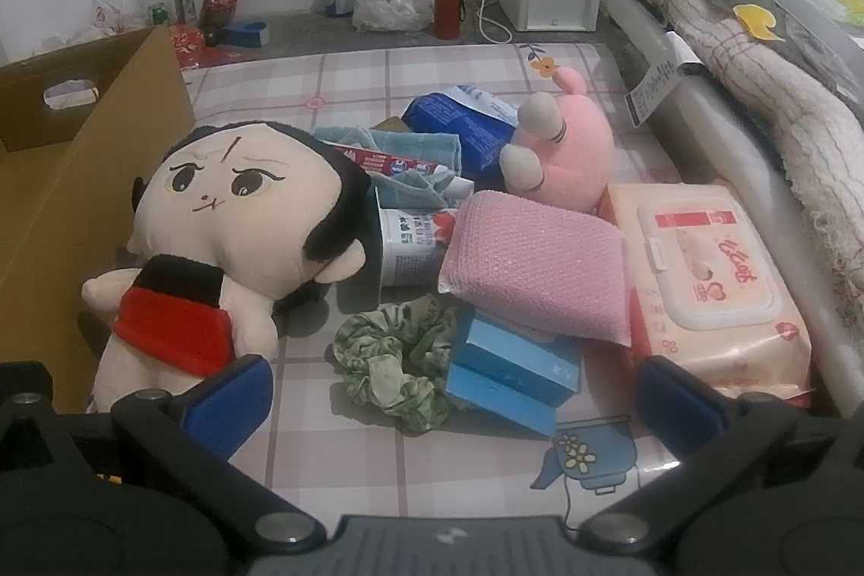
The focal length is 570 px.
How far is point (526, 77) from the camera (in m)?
0.629
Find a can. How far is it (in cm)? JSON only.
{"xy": [414, 243], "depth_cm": 36.1}
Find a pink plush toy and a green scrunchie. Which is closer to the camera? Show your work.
Pink plush toy: pixel (566, 152), depth ≈ 38.0 cm
Green scrunchie: pixel (395, 365), depth ≈ 32.1 cm
Depths: 32.1 < 38.0
Closer: green scrunchie
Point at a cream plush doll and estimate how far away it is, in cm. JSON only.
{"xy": [216, 235], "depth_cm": 29.6}
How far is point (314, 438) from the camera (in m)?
0.312
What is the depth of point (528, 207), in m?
0.347
